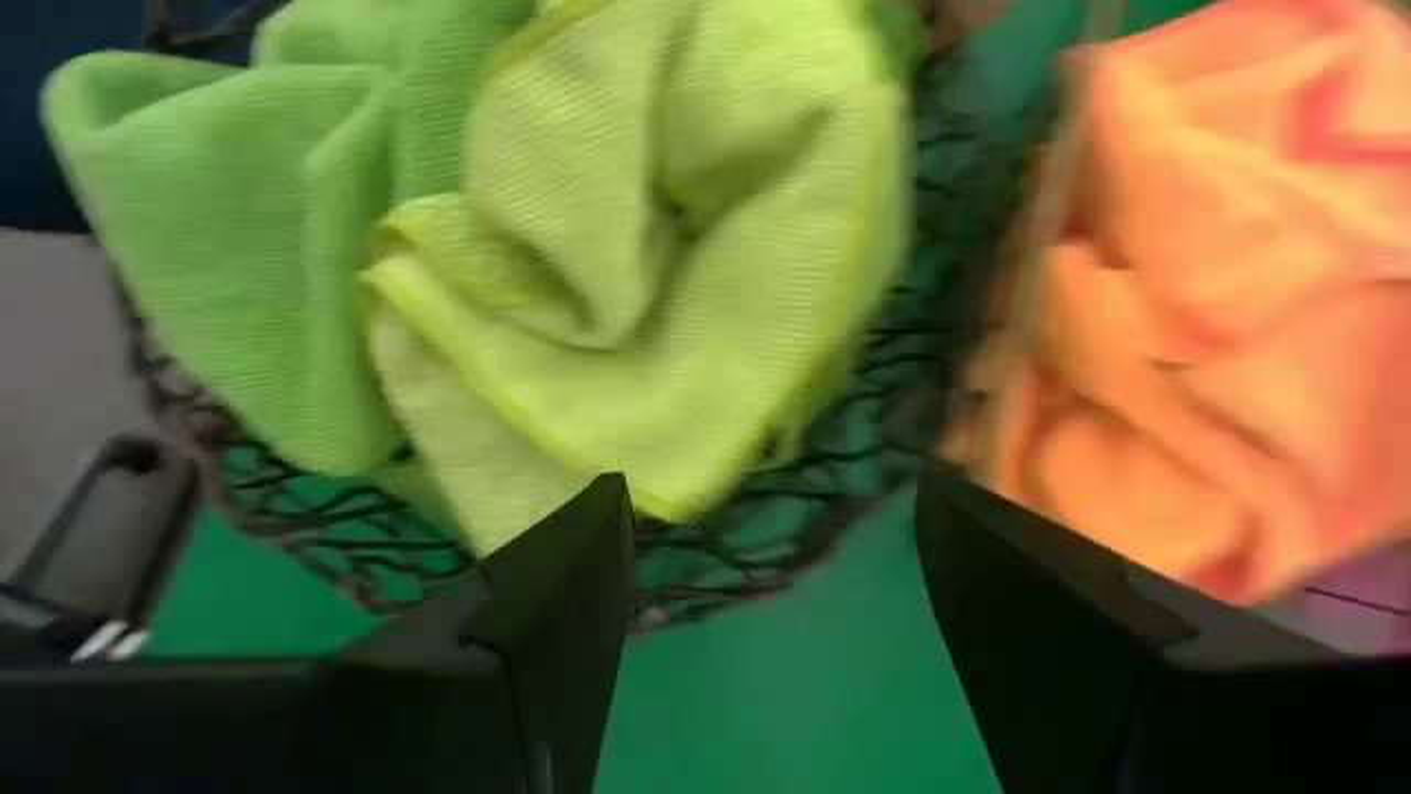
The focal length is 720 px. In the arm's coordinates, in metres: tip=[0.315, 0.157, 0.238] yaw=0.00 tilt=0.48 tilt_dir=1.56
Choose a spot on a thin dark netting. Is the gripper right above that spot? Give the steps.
Thin dark netting: at (728, 541)
Going straight down, the gripper lands at: (727, 495)
Error right in the picture ≈ 0.000 m
Error up in the picture ≈ -0.017 m
Picture right, in the arm's axes = (cos(yaw), sin(yaw)) = (cos(0.00), sin(0.00)) = (1.000, 0.000)
Picture up, in the arm's axes = (-sin(yaw), cos(yaw)) = (0.000, 1.000)
Move = error right × picture right + error up × picture up = 0.000 × (1.000, 0.000) + (-0.017) × (0.000, 1.000) = (0.000, -0.017) m
New position = tip + move = (0.315, 0.157) + (0.000, -0.017) = (0.315, 0.140) m
Distance to move = √(0.000² + (-0.017)²) = 0.017 m
Lined up (within 0.02 m)? 0.017 < 0.02, so yes
